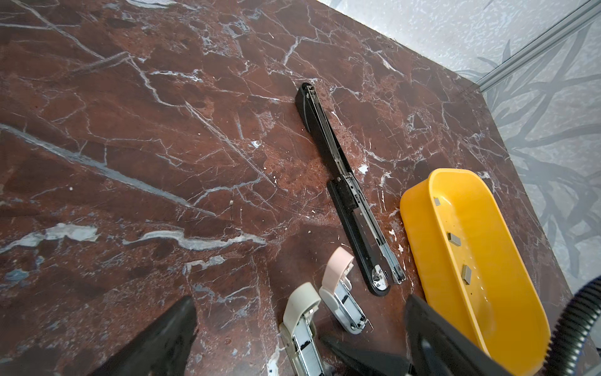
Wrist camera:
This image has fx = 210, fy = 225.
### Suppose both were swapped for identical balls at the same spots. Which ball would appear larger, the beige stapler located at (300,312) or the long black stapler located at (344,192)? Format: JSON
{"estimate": "the beige stapler"}

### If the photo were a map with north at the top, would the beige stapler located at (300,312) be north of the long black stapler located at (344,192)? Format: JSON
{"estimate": "no"}

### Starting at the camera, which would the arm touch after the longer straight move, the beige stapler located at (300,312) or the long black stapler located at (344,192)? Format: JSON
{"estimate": "the long black stapler"}

